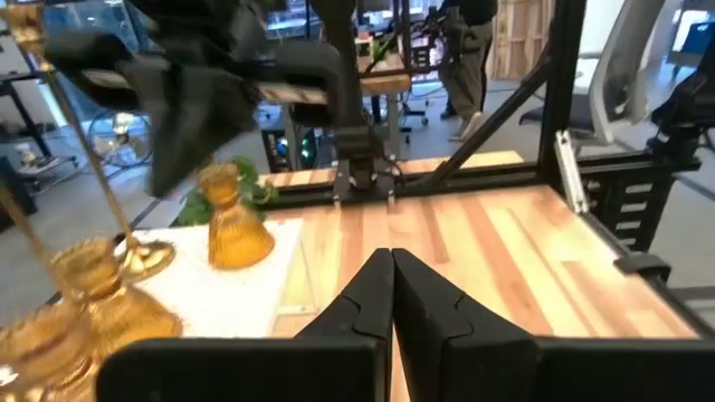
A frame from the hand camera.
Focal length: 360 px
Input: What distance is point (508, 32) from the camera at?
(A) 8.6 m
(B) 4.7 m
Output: (B) 4.7 m
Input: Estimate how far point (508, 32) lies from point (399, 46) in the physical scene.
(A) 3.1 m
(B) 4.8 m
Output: (A) 3.1 m
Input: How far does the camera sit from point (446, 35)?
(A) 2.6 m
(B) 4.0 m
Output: (A) 2.6 m
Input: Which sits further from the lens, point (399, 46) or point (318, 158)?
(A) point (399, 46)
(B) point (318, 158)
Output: (B) point (318, 158)
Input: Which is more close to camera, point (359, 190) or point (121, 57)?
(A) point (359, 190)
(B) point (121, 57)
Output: (B) point (121, 57)
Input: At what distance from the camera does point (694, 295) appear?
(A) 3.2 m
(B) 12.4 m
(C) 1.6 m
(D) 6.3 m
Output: (C) 1.6 m
